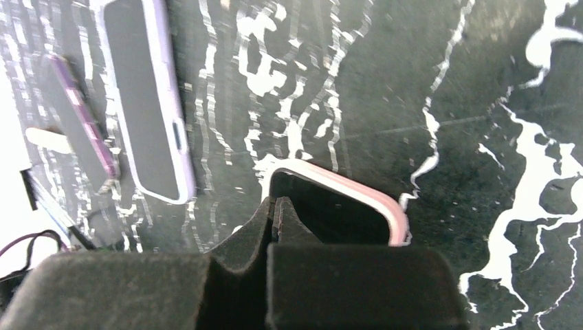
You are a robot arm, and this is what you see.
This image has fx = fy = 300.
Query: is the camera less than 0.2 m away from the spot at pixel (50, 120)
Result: no
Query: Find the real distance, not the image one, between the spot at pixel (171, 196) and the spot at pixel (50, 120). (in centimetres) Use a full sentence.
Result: The vector from the spot at pixel (171, 196) to the spot at pixel (50, 120) has a length of 31.8 cm.
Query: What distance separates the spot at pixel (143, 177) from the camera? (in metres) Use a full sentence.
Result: The camera is separated from the spot at pixel (143, 177) by 0.252 m.
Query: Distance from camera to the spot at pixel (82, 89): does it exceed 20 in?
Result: no
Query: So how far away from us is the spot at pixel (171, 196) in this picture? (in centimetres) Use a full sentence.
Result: The camera is separated from the spot at pixel (171, 196) by 23.0 cm.
